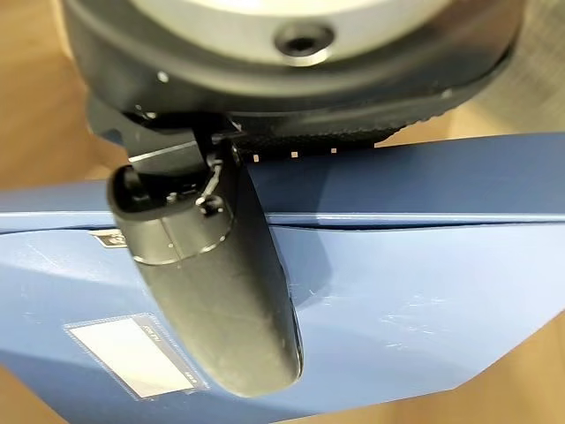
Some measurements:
Between the spot at pixel column 433, row 302 and the spot at pixel column 471, row 253, the object deeper in the scene is the spot at pixel column 433, row 302.
The distance between the camera and the spot at pixel column 433, row 253 comes out to 9 cm.
The spot at pixel column 333, row 410 sits 19 cm from the camera.
From the viewpoint of this photo, the spot at pixel column 198, row 342 is 7 cm away.
The spot at pixel column 451, row 153 sits 10 cm from the camera.
The spot at pixel column 433, row 253 and the spot at pixel column 333, row 410 sit about 16 cm from each other.
From the viewpoint of this photo, the spot at pixel column 500, row 336 is 12 cm away.
